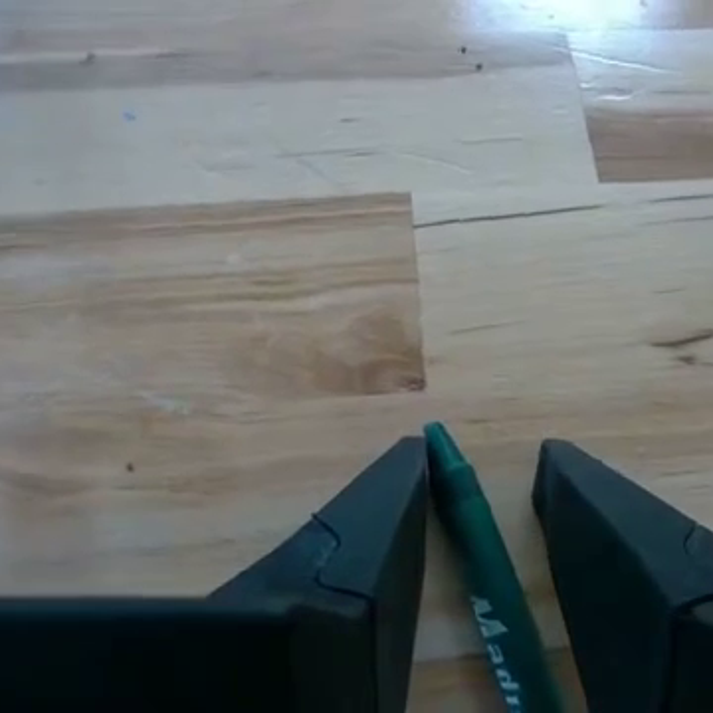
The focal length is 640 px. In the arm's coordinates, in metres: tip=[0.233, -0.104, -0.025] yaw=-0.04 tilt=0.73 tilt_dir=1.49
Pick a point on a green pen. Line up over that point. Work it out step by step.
Green pen: at (464, 545)
Spot straight below the gripper: (491, 473)
Error right in the image ≈ -0.006 m
Error up in the image ≈ -0.014 m
Image right, in the arm's axes = (cos(yaw), sin(yaw)) = (cos(-0.04), sin(-0.04)) = (0.999, -0.040)
Image up, in the arm's axes = (-sin(yaw), cos(yaw)) = (0.040, 0.999)
Move = error right · image right + error up · image up = -0.006 · (0.999, -0.040) + (-0.014) · (0.040, 0.999) = (-0.007, -0.014) m
Goal = tip + move = (0.233, -0.104) + (-0.007, -0.014) = (0.226, -0.118) m
Distance to move = √((-0.007)² + (-0.014)²) = 0.016 m
Lined up before the move (within 0.02 m)? 0.016 < 0.02, so yes
